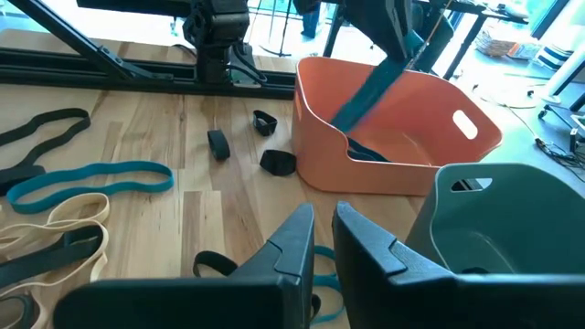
Given the surface at x=347, y=274 and the surface at x=239, y=127, return the one closer to the camera. The surface at x=347, y=274.
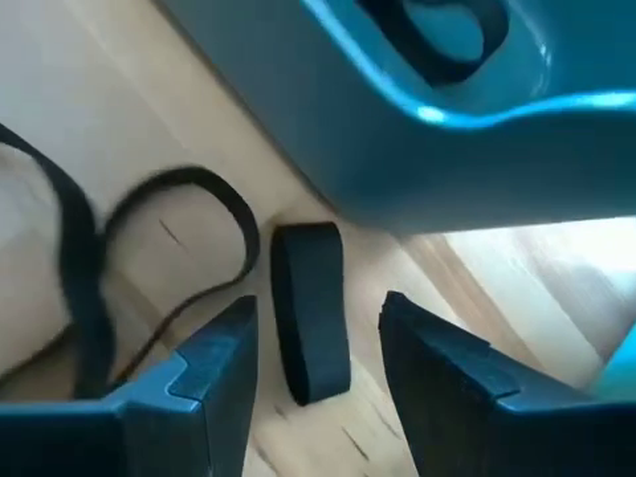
Given the surface at x=210, y=367 and the surface at x=351, y=256, return the one closer to the camera. The surface at x=210, y=367.
